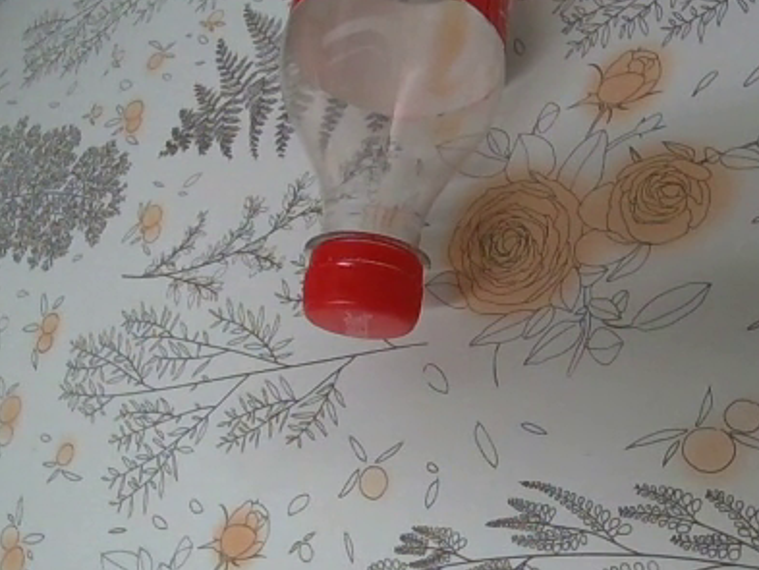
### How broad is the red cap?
about 29 millimeters

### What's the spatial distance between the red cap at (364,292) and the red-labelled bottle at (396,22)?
about 71 millimeters

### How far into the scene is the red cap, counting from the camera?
about 182 millimeters

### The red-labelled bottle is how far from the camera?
about 193 millimeters

